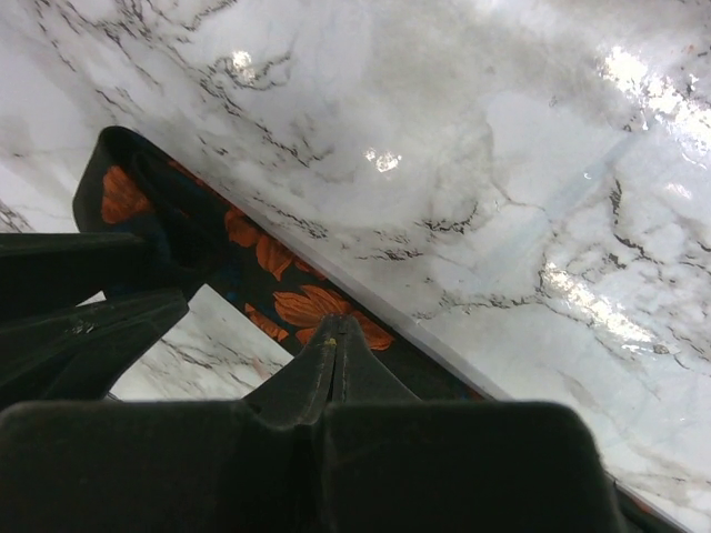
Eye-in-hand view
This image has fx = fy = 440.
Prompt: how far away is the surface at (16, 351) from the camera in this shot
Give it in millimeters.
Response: 92 mm

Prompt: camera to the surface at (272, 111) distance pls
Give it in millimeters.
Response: 148 mm

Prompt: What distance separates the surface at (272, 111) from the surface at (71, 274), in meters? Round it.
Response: 0.08 m

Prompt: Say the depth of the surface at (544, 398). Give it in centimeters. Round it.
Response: 17 cm

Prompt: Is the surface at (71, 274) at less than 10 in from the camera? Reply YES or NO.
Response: YES

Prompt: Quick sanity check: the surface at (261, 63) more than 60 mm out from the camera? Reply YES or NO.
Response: YES

